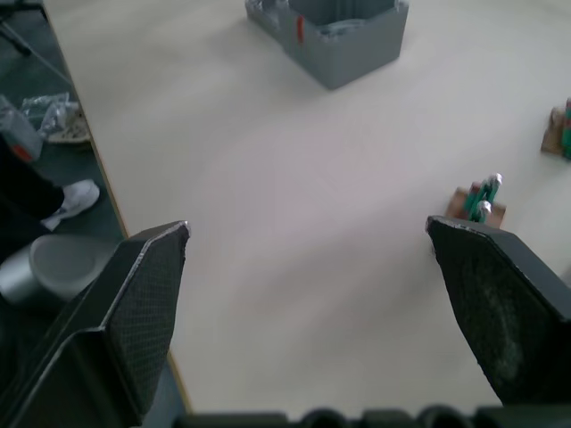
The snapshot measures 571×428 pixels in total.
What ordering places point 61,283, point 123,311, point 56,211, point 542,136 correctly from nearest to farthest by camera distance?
point 123,311 → point 542,136 → point 61,283 → point 56,211

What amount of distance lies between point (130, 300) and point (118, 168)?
0.209 m

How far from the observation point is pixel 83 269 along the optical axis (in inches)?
13.79

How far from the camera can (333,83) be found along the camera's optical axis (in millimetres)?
260

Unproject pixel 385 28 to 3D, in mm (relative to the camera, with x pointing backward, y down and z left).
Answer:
(-249, -132, -73)

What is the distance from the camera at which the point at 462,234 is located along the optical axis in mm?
85

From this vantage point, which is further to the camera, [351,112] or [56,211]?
[56,211]

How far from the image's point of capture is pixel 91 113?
286 mm

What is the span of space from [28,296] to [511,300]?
0.386 m

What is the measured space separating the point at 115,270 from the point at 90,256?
1.140 ft

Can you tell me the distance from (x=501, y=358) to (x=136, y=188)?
0.222 m

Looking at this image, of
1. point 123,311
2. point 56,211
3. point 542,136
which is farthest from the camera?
point 56,211

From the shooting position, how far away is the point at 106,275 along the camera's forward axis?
0.066m

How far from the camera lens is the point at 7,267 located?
32.7 cm

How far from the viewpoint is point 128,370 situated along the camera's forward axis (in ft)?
0.202

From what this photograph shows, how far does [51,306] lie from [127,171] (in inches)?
7.28

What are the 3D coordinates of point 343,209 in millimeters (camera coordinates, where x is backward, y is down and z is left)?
(-200, 0, -34)

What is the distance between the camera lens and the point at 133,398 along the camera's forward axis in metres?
0.063

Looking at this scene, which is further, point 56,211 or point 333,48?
point 56,211

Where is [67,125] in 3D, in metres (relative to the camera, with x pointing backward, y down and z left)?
(-1.324, -0.328, 0.839)

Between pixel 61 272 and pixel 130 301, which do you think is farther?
pixel 61 272

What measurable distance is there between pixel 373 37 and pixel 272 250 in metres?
0.174

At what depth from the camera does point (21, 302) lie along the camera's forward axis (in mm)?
320
